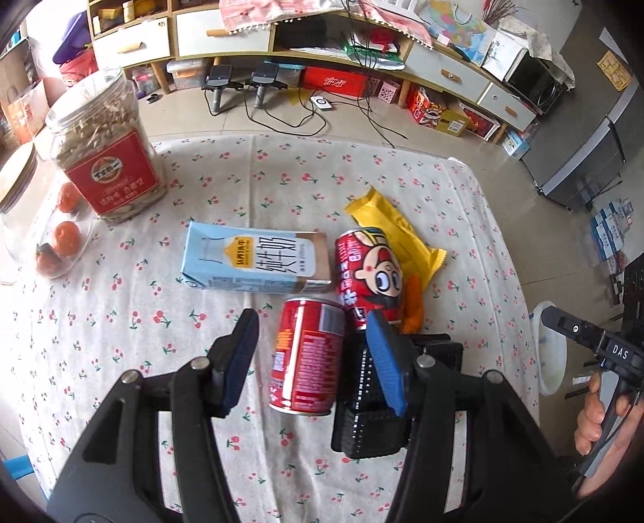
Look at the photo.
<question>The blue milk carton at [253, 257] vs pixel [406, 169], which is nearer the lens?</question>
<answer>the blue milk carton at [253, 257]</answer>
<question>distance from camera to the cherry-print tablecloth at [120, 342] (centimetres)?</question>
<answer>16.2 centimetres</answer>
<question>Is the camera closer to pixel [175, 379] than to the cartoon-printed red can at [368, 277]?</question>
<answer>yes</answer>
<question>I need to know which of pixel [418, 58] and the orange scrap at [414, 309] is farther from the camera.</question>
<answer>pixel [418, 58]</answer>
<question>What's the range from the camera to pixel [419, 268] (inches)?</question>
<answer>9.3 inches</answer>
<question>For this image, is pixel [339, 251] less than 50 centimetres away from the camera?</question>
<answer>yes</answer>
